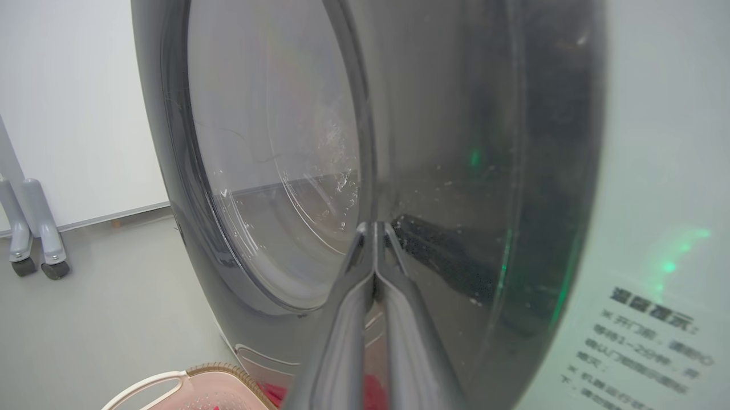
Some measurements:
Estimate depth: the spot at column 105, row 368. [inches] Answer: The spot at column 105, row 368 sits about 19.5 inches away.
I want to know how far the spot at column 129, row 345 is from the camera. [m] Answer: 0.543 metres from the camera.
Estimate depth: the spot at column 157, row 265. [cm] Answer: Close to 76.4 centimetres.
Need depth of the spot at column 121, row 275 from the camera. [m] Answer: Somewhere near 0.718 metres.
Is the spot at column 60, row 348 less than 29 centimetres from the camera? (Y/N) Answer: N
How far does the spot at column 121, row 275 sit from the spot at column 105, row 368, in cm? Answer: 29.5 centimetres
